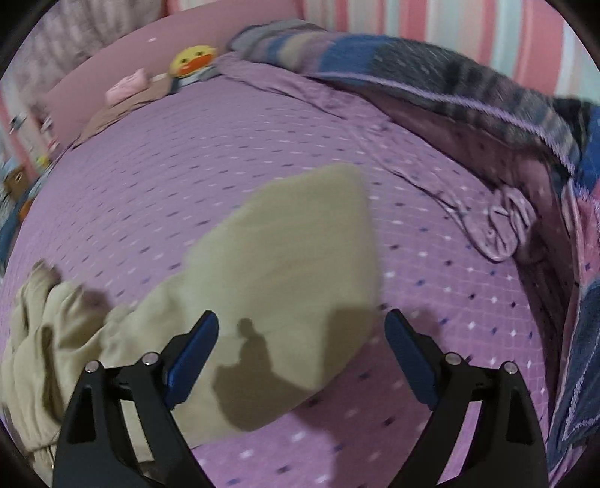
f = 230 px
the point at x=393, y=291 camera range - 0.211 metres
the point at x=279, y=261 camera range - 0.165 metres
the point at x=405, y=92 camera range - 0.273 metres
the point at x=432, y=348 camera range - 0.073 metres
